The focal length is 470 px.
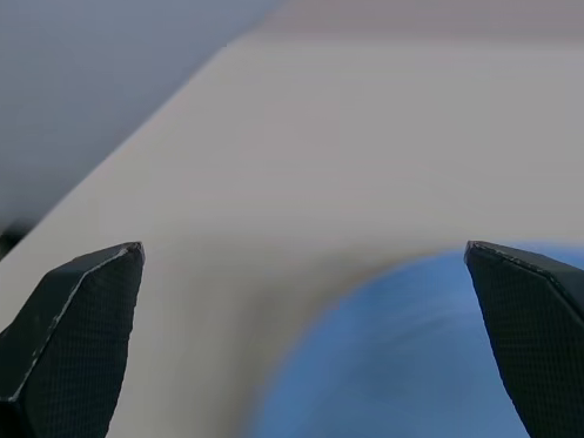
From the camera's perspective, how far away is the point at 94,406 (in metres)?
0.07

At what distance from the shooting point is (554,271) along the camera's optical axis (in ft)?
0.25

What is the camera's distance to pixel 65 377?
64 mm

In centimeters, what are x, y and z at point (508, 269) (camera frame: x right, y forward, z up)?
(4.0, 8.7, -0.9)

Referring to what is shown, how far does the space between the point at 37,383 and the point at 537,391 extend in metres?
0.08

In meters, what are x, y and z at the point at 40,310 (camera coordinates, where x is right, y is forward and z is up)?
(-0.037, 0.066, -0.014)

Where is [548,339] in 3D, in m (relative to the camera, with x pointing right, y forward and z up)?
(0.041, 0.076, -0.019)

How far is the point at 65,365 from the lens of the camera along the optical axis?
6.4cm

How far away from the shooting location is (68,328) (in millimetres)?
65

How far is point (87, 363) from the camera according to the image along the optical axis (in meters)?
0.07

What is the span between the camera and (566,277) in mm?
77

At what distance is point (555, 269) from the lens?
3.11 inches

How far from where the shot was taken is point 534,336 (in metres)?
0.08
